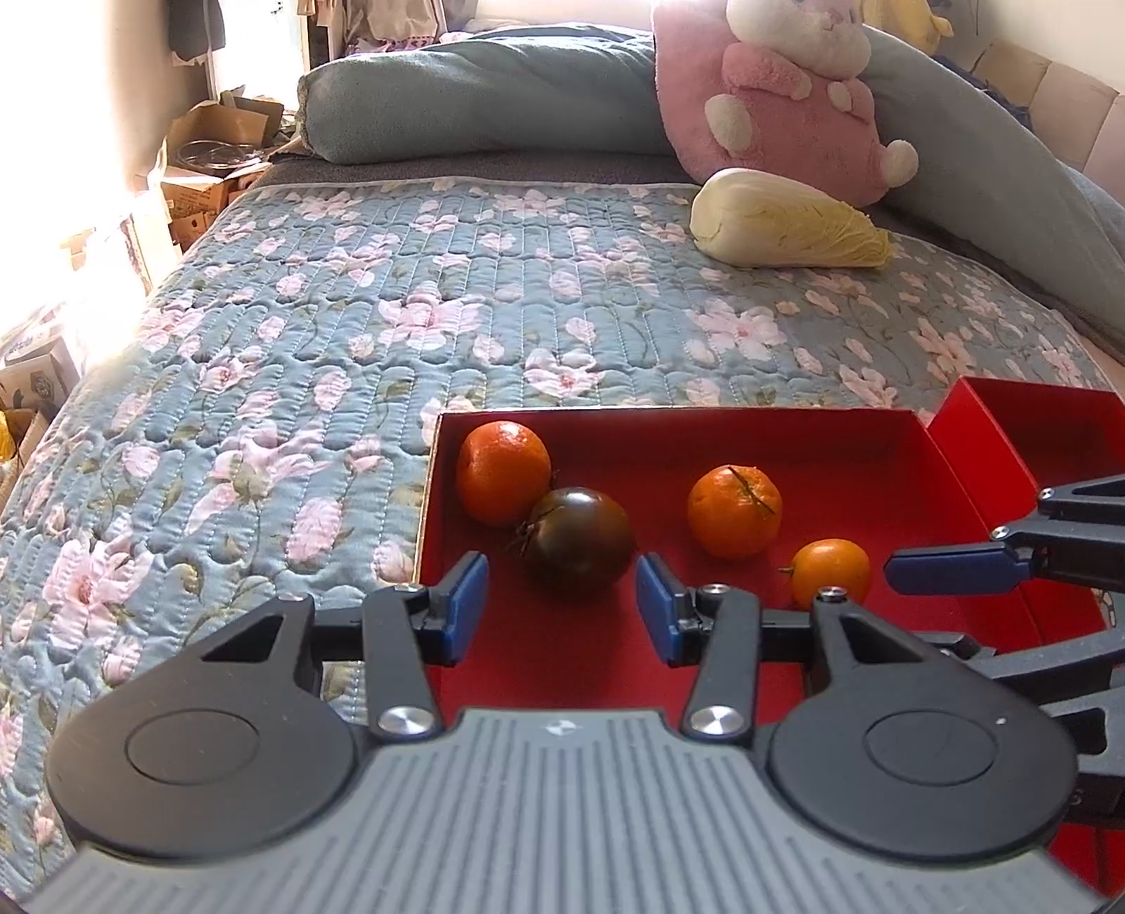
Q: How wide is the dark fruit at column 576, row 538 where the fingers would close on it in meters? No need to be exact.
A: 0.04
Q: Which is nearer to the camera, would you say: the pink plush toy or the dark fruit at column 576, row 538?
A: dark fruit
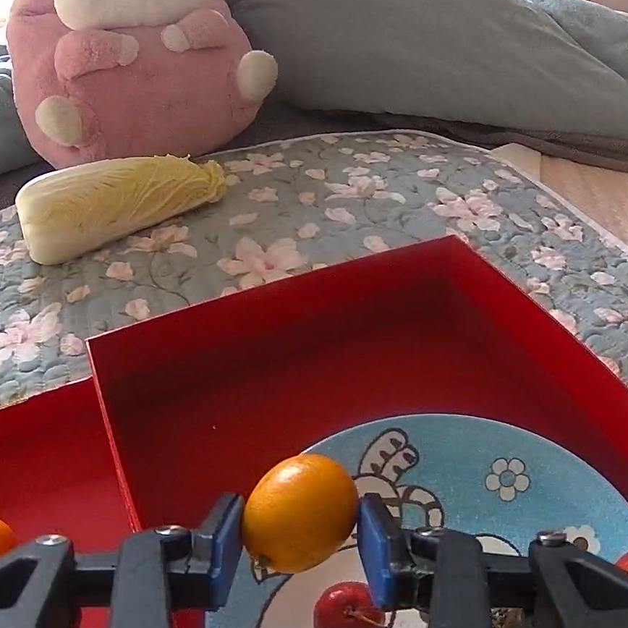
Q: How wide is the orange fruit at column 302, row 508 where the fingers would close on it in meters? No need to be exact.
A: 0.04
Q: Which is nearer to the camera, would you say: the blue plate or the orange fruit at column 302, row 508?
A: orange fruit
